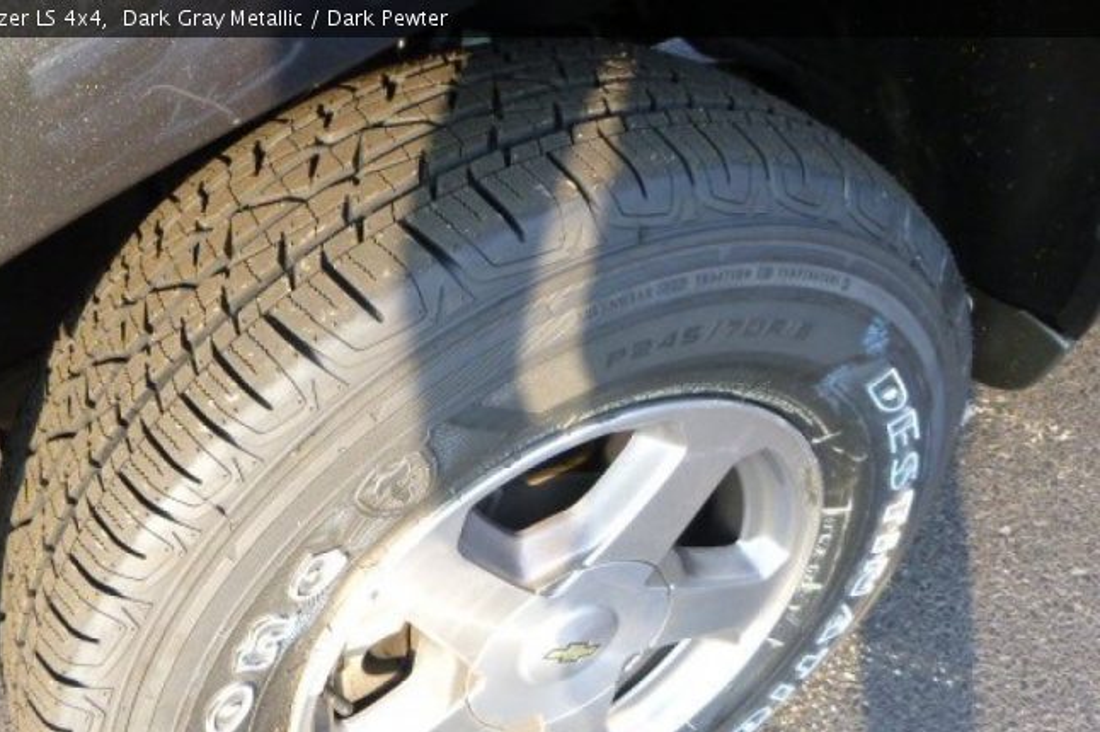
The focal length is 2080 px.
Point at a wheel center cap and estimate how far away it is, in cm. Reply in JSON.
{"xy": [569, 644], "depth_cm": 157.7}
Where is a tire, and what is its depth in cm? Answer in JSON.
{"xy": [404, 409], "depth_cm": 132.6}
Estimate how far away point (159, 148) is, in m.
1.237
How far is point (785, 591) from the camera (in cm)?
165.1
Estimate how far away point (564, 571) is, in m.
1.526
